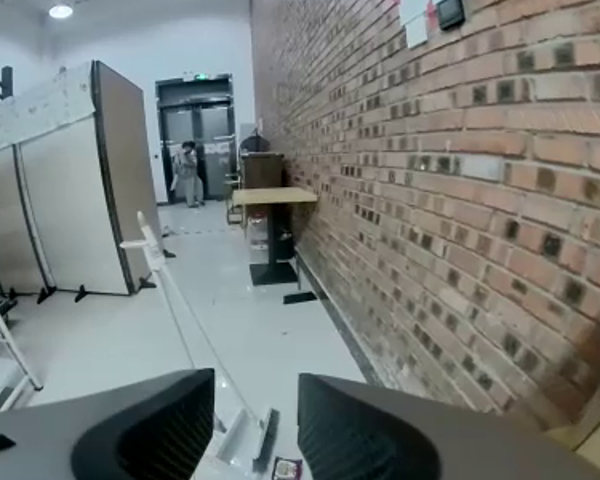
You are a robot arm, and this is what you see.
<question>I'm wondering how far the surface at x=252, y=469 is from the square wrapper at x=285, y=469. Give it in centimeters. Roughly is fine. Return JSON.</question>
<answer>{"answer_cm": 11}</answer>
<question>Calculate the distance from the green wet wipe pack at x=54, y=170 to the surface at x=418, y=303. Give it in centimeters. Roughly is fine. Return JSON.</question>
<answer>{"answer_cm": null}</answer>
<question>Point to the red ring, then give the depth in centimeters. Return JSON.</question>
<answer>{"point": null, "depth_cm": null}</answer>
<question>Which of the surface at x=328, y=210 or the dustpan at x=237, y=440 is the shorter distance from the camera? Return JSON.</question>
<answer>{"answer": "dustpan at x=237, y=440"}</answer>
